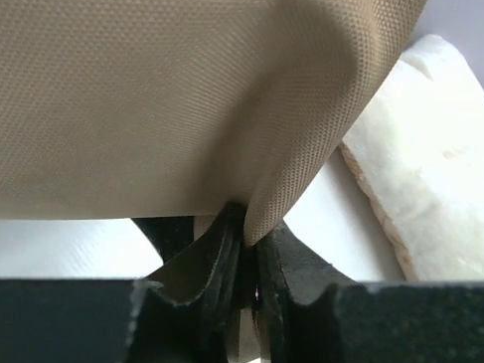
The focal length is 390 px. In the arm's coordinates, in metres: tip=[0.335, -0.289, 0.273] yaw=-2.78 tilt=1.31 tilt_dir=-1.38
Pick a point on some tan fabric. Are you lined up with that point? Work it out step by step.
Tan fabric: at (183, 62)
Spot straight below the gripper: (103, 273)
Offset right in the image ≈ -0.049 m (as if seen from straight overhead; perspective puts the point's pixel right of the landing spot)
Offset up in the image ≈ 0.018 m
Image right, in the arm's axes = (cos(yaw), sin(yaw)) = (cos(-2.78), sin(-2.78)) = (-0.935, -0.354)
Image up, in the arm's axes = (-sin(yaw), cos(yaw)) = (0.354, -0.935)
Move = offset right * image right + offset up * image up = -0.049 * (-0.935, -0.354) + 0.018 * (0.354, -0.935) = (0.052, 0.001) m
Goal = tip + move = (0.335, -0.289) + (0.052, 0.001) = (0.387, -0.288) m
Length of the move = sqrt(0.052^2 + 0.001^2) = 0.052 m
Lined up (within 0.02 m)? 0.052 >= 0.02, so no
